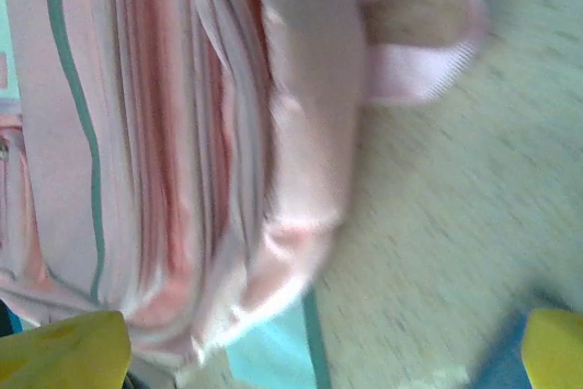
Question: Moving the pink strap at x=408, y=75 toward the bag at x=174, y=69: is that a move to the left or to the right in this view?
Answer: left

Question: In which vertical direction within the image would the gripper move away from the pink strap at x=408, y=75?
Answer: down

Question: Would the fingertips stop short of being level with the pink strap at x=408, y=75 if the gripper moved 30 centimetres the way it points? True or false?
Answer: false

